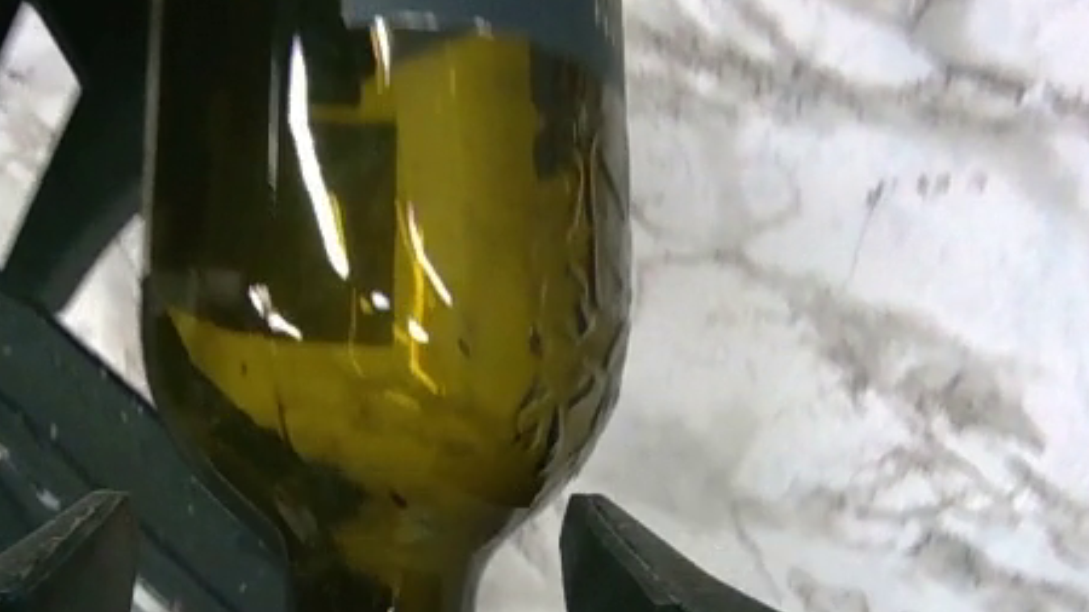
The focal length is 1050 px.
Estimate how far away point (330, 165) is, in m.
0.133
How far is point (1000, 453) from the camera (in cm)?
38.3
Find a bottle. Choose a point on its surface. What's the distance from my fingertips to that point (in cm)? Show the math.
Where the fingertips would meet: pixel (353, 515), depth ≈ 14.9 cm
Bottle: pixel (388, 114), depth ≈ 13.2 cm
Forward = object depth − fingertip depth = 13.2 − 14.9 = -1.7 cm
Right of the fingertips ≈ 0.5 cm
Down from the fingertips ≈ -5.2 cm
Distance = √(forward² + right² + down²) = √((-1.7)² + 0.5² + (-5.2)²) = 5.5 cm
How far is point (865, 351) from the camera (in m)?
0.396
